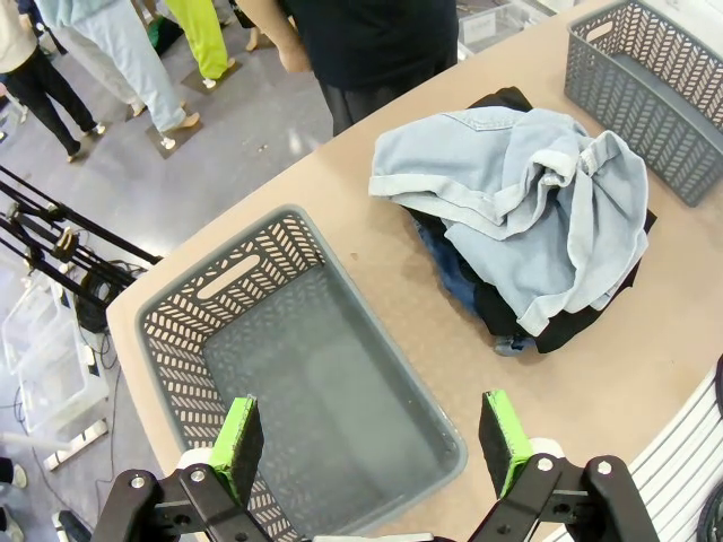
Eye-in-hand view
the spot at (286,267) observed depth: 49 centimetres
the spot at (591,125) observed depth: 52 centimetres
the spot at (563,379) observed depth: 40 centimetres
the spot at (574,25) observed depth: 45 centimetres
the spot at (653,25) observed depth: 46 centimetres
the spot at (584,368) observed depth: 40 centimetres
